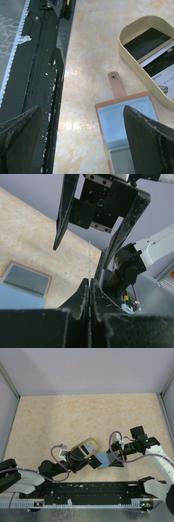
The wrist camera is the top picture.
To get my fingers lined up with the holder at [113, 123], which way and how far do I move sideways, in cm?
5.0 cm to the right
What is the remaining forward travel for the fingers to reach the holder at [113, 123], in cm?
about 4.8 cm
